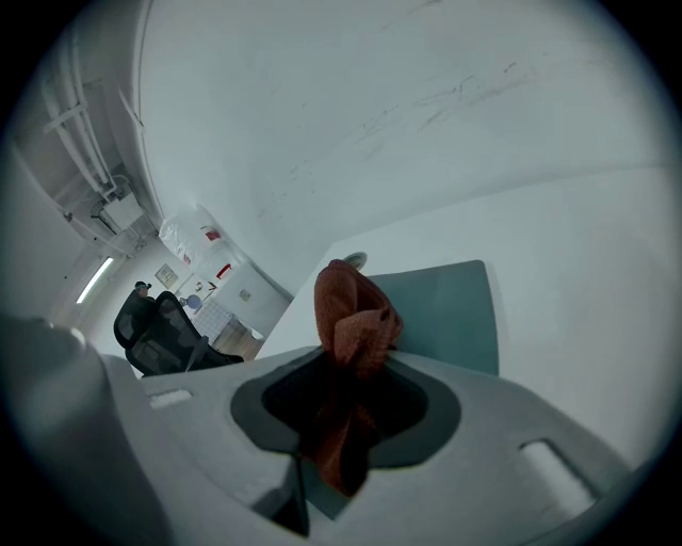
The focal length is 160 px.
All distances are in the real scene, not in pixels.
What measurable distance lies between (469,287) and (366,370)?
0.117 metres

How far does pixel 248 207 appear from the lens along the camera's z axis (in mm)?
547

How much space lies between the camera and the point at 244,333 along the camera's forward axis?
2.664 m

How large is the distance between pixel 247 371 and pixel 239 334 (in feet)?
11.072

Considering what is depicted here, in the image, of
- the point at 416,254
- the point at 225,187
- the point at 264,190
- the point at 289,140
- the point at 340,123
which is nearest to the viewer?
the point at 416,254

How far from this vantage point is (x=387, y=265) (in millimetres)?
231

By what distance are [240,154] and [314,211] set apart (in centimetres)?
30.9

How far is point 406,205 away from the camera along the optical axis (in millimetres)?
294

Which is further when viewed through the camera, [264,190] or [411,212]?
[264,190]

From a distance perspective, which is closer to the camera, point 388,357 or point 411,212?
point 388,357

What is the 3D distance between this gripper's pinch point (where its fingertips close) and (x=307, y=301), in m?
0.186

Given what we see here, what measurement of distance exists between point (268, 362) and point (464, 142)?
1.161ft

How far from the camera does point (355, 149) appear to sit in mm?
265

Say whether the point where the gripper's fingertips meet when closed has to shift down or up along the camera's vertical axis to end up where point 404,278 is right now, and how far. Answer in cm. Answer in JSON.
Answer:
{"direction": "up", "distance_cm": 4.2}

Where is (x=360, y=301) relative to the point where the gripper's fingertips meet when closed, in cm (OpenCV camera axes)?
(2.0, -3.0, 0.6)

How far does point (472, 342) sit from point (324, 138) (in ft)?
1.269

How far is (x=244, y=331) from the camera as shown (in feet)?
8.819

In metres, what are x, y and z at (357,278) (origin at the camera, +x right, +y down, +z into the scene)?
(0.012, 0.007, 0.118)

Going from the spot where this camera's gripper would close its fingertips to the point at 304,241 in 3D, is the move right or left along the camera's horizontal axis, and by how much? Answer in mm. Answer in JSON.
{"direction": "left", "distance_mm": 120}

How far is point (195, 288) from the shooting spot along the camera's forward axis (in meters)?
2.368

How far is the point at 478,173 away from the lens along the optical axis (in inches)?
7.55

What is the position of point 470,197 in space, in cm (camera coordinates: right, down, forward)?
(22.3, -12.5, 22.2)

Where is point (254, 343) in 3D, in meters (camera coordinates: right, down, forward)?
(-1.447, 1.229, 2.328)

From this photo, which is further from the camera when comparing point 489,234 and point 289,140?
point 289,140

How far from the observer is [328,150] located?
0.939 feet

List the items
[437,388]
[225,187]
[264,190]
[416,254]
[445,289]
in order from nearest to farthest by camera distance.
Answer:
[437,388] < [445,289] < [416,254] < [264,190] < [225,187]

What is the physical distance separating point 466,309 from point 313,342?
17.6cm
